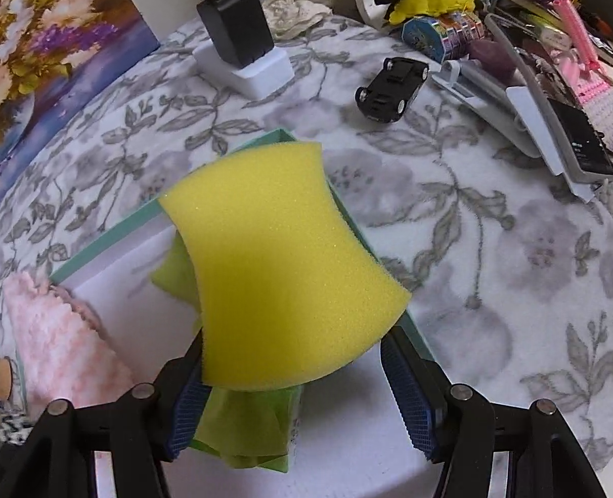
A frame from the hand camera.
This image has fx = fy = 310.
### More than 20 cm between the camera and the bedspread at (495,245)?
(a) Yes (b) No
(b) No

### Which is closest to the camera between the surface at (228,229) and the surface at (248,348)?
(a) the surface at (228,229) (b) the surface at (248,348)
(b) the surface at (248,348)

### From the camera, how far is the surface at (183,329)?
(a) 9.7 cm (b) 18.1 cm
(b) 18.1 cm

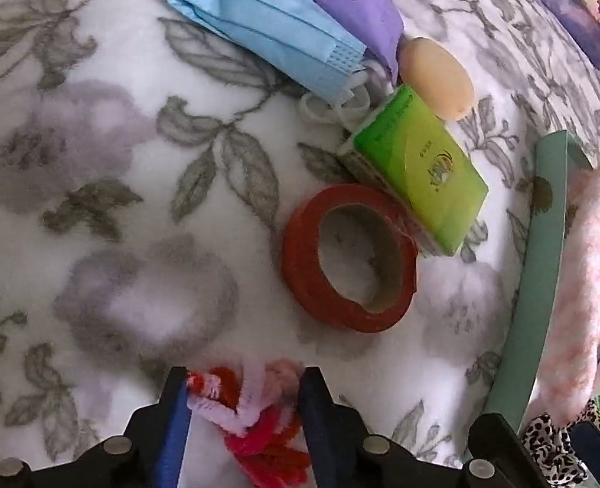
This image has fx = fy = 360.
### More than 24 cm between the camera and the grey-flowered fleece cloth at (19,163)?
(a) No (b) Yes
(a) No

### Which is closest to the camera between the beige oval sponge at (439,78) and the surface at (124,236)?
(a) the surface at (124,236) (b) the beige oval sponge at (439,78)
(a) the surface at (124,236)

### From the camera, how far is the green tissue pack at (418,172)?
(a) 20.4 cm (b) 13.9 cm (c) 29.9 cm (d) 43.8 cm
(b) 13.9 cm

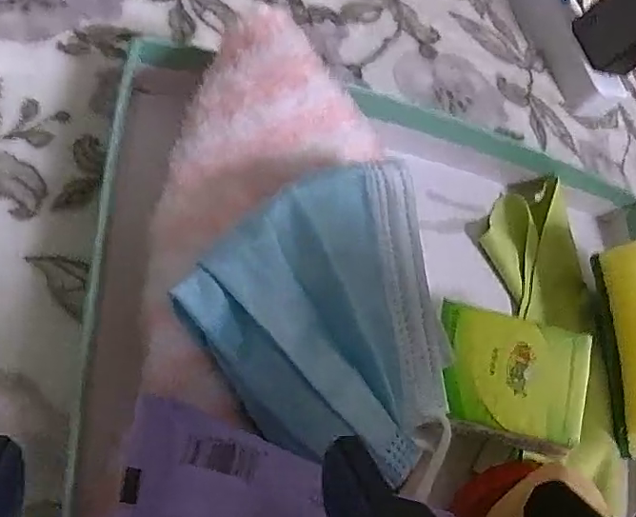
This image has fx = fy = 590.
### More than 30 cm between the camera and the surface at (333,161)?
(a) No (b) Yes
(a) No

### Which is closest to the camera between the surface at (13,381) and the surface at (329,18)?
(a) the surface at (13,381) (b) the surface at (329,18)
(a) the surface at (13,381)

### From the camera, how far is the surface at (367,94)?
(a) 214.6 cm (b) 24.0 cm (c) 103.4 cm (d) 49.8 cm
(b) 24.0 cm

